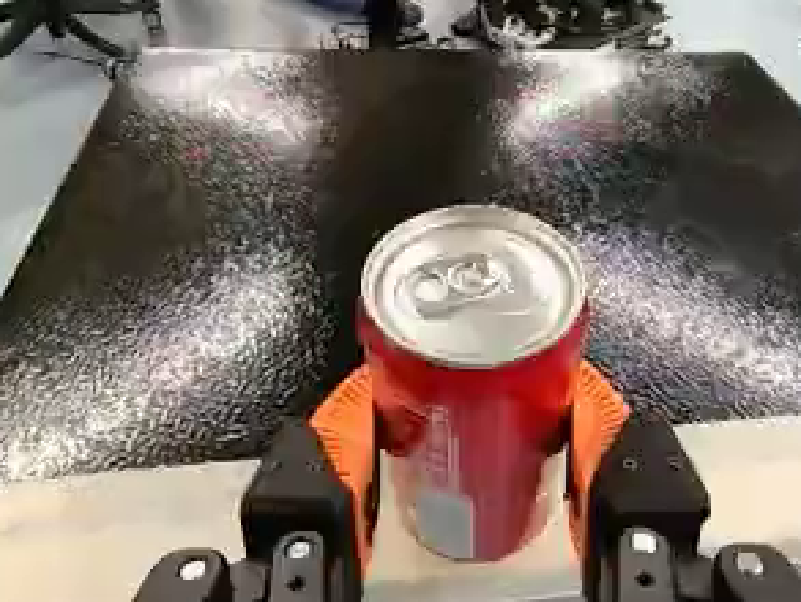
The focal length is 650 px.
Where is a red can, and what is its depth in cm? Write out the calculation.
Location: (477, 291)
Endpoints: (373, 383), (572, 383)
Size in pixels = 572 - 373 = 199 px
Actual size ≈ 4.9 cm
Depth = focal length * actual size / size in pixels = 650 * 4.9 / 199 = 16.0 cm
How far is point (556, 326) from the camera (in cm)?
14.9
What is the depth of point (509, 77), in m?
0.464
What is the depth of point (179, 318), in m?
0.273
